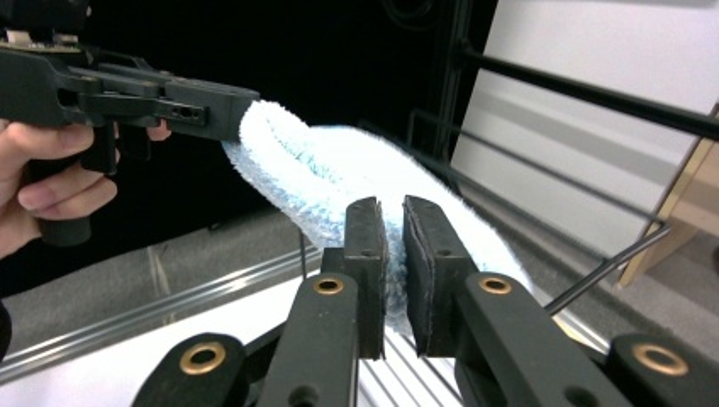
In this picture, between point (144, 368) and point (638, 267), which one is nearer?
point (144, 368)

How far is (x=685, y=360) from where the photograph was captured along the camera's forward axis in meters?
0.05

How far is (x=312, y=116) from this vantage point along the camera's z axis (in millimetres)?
1336

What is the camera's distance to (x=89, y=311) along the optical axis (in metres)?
1.20

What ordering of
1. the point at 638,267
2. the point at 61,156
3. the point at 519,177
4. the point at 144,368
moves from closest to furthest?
the point at 61,156, the point at 144,368, the point at 638,267, the point at 519,177

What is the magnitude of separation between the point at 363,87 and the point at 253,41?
43.6cm

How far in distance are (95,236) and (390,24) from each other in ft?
4.06

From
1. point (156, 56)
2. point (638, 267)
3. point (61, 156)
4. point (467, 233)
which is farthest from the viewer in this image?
point (638, 267)

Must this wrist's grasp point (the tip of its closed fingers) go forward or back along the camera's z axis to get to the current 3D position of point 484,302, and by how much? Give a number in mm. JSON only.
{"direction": "back", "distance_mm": 47}

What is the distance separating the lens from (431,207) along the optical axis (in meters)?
0.11

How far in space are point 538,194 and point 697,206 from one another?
0.49 m

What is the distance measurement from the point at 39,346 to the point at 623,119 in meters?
1.93

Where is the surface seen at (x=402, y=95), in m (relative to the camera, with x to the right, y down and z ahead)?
(0.177, -0.432, 1.482)

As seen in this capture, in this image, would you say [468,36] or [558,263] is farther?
[558,263]

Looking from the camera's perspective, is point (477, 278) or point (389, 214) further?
point (389, 214)

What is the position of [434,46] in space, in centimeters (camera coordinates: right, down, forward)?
(26.7, -55.0, 129.0)

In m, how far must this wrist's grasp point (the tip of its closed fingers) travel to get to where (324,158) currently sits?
0.06

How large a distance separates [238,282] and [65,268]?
1.808ft

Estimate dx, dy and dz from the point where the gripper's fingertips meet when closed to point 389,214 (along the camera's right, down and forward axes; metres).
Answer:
(0.001, -0.003, 0.008)

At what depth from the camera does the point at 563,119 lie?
1319 millimetres

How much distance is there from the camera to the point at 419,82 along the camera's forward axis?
4.879 feet

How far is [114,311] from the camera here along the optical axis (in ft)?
3.95

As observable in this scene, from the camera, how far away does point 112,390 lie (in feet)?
1.21

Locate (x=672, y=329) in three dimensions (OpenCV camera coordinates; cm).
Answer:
(100.8, 40.8, 117.7)

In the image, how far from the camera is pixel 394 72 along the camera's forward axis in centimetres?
140.2

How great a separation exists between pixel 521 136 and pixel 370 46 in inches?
27.63

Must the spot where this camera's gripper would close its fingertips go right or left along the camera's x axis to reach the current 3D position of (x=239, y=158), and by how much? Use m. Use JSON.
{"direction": "left", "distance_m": 0.067}
